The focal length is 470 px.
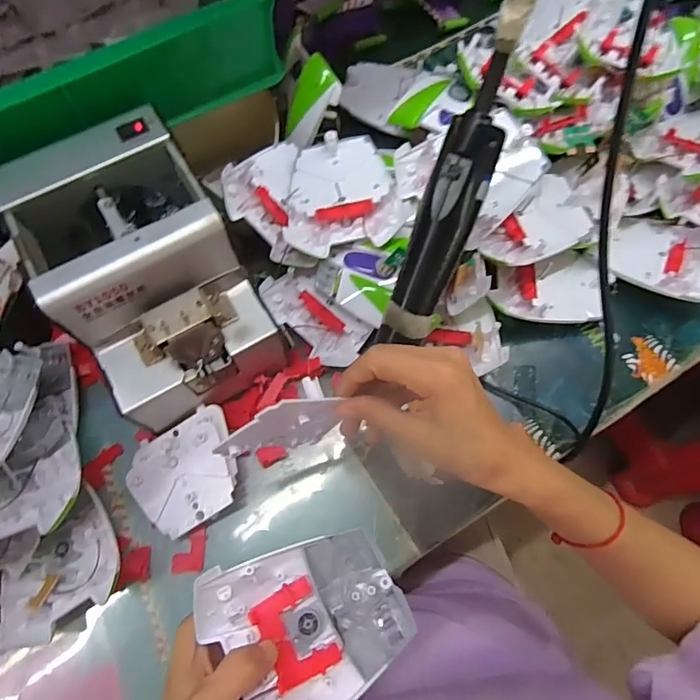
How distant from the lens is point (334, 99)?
16.34 inches

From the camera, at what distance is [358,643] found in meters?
0.27

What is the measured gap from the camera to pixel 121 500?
0.38m

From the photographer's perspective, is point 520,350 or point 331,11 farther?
point 331,11

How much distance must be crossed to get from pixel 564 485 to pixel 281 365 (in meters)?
0.23

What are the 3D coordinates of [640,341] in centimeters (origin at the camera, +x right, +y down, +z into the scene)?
(25.9, -0.8, 43.0)

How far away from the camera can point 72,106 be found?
0.32 m

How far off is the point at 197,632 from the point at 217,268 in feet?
0.76

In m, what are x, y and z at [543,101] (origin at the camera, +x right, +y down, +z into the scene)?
(0.173, -0.223, 0.430)

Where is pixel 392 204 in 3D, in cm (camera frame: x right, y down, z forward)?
(3.5, -12.1, 39.5)

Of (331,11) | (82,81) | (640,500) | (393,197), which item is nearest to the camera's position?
(82,81)

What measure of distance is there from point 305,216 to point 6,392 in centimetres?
27.3

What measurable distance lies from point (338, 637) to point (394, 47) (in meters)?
0.63

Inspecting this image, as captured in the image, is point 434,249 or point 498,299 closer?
point 434,249

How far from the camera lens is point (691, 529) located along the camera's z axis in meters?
1.05

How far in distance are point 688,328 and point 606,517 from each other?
0.781 feet

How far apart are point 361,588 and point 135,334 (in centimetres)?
23.1

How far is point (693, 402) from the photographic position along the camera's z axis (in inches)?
42.02

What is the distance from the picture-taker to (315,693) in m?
0.26

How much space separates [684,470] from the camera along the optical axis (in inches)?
35.74

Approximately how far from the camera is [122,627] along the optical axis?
1.141ft

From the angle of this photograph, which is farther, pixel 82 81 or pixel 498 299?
pixel 498 299

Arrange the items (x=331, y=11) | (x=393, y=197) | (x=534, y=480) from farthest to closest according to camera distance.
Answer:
1. (x=331, y=11)
2. (x=393, y=197)
3. (x=534, y=480)
